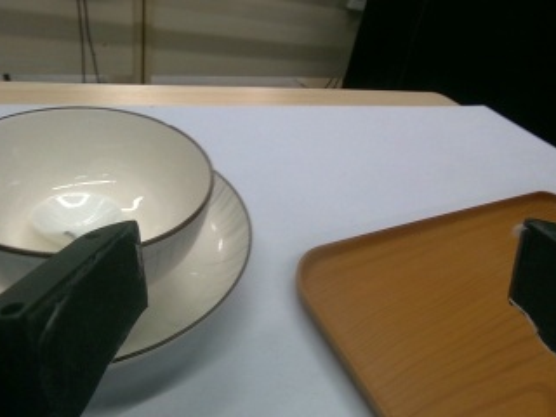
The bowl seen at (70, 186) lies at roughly 8.4 inches from the camera.
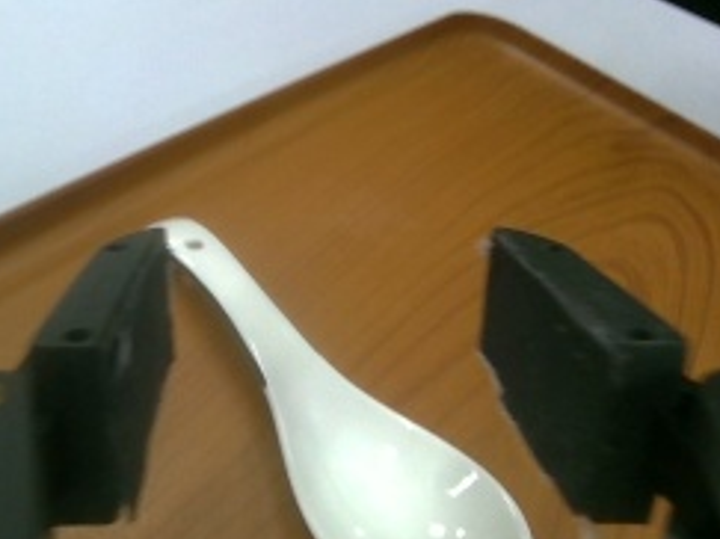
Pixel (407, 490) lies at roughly 6.0 inches from the camera.
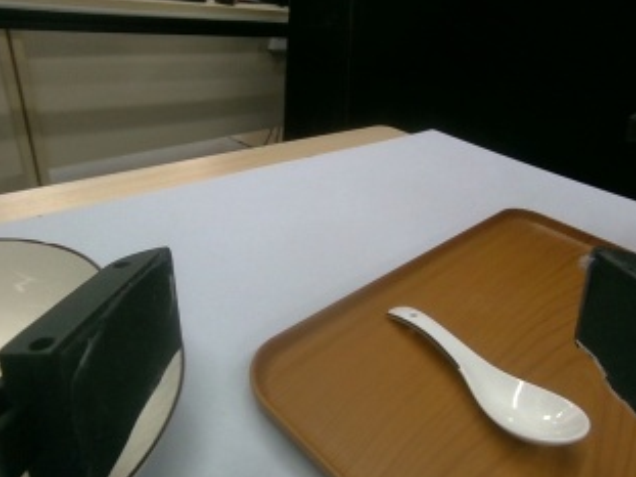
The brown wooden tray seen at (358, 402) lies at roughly 9.5 inches from the camera.
